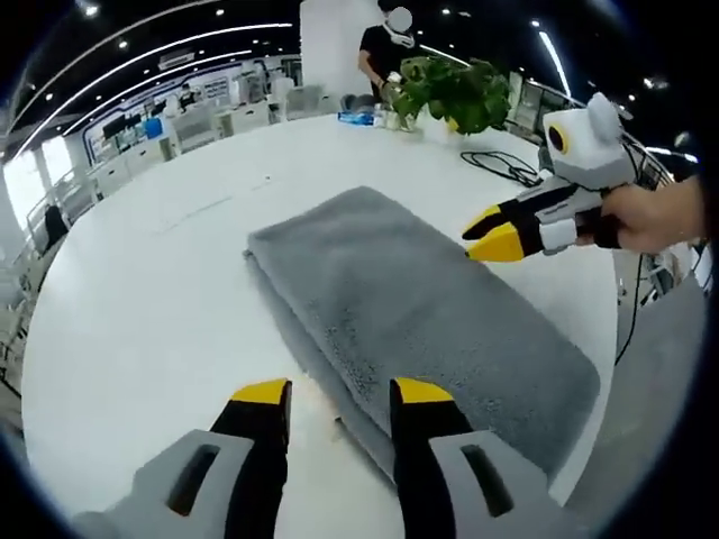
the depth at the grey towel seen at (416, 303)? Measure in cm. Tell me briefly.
18.4 centimeters from the camera.

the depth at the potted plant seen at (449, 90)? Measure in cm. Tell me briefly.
44.0 centimeters from the camera.

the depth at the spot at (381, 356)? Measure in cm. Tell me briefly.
15.4 centimeters from the camera.

